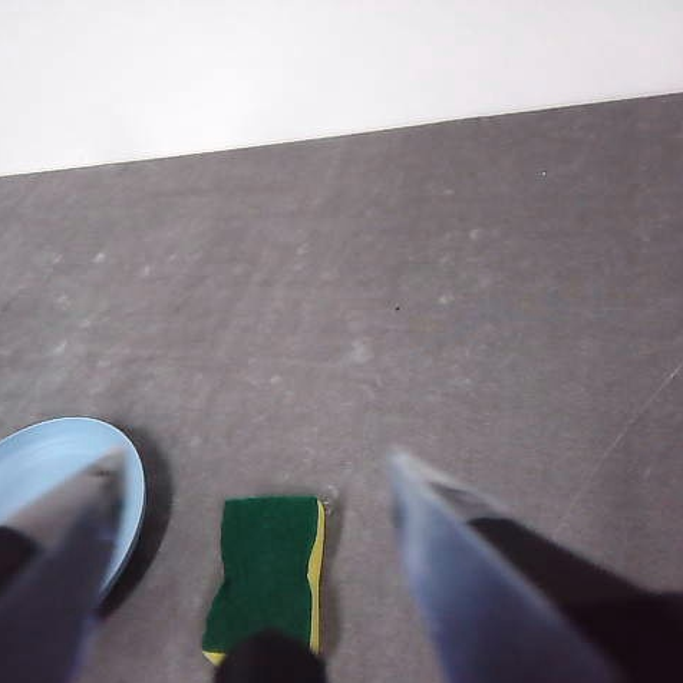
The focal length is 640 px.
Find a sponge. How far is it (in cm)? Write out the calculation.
Pixel: (266, 570)
Endpoints: (222, 577), (321, 582)
Size in pixels = √((321 - 222)² + (582 - 577)²) = 99 px
Physical size ≈ 6.4 cm
Distance from the camera = focal length · physical size / size in pixels = 640 · 6.4 / 99 = 41.4 cm
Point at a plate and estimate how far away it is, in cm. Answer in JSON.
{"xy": [26, 481], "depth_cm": 55.1}
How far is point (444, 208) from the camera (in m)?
0.627
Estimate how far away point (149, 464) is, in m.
0.533
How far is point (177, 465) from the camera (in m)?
0.523
